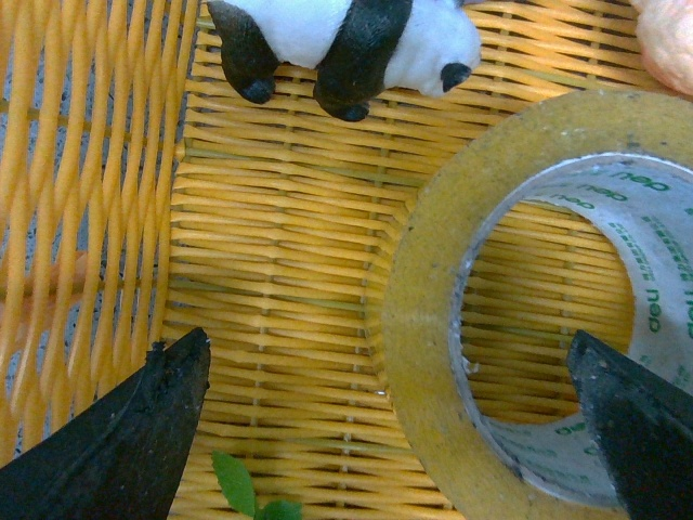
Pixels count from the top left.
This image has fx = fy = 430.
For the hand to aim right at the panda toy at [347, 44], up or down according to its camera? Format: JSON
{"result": "up"}
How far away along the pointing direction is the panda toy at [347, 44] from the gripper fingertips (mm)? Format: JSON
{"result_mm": 41}
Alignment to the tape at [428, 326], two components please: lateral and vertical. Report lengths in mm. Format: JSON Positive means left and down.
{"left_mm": -7, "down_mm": -10}
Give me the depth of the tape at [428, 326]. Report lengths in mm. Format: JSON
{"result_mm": 92}
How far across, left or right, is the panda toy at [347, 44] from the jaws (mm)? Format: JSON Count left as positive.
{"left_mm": 10}
